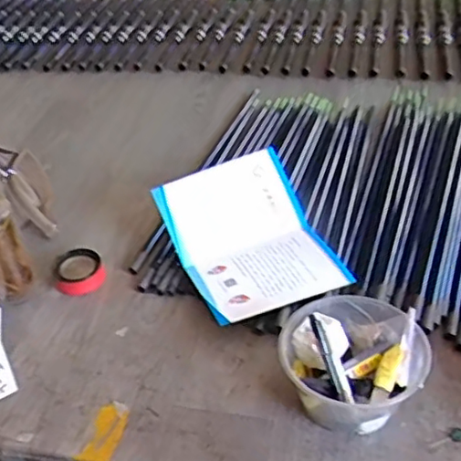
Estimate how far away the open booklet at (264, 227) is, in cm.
94.9
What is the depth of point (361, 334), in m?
0.707
